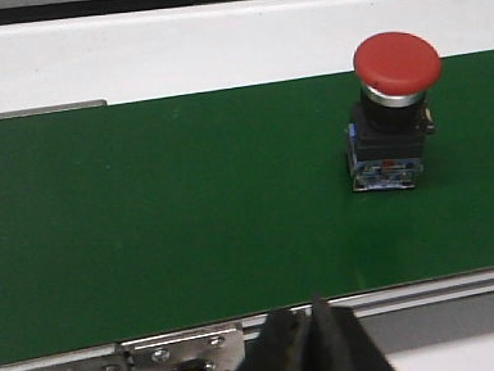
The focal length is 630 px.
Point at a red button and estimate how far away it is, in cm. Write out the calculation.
Location: (398, 63)
Edge pixels: (354, 64), (442, 64)
Span in the image = 442 − 354 = 88 px
True span ≈ 3.6 cm
Depth = focal length × true span ÷ span in the image = 630 × 3.6 ÷ 88 = 25.8 cm
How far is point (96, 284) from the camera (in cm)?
28.8
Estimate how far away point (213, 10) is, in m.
0.53
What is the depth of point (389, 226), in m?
0.31
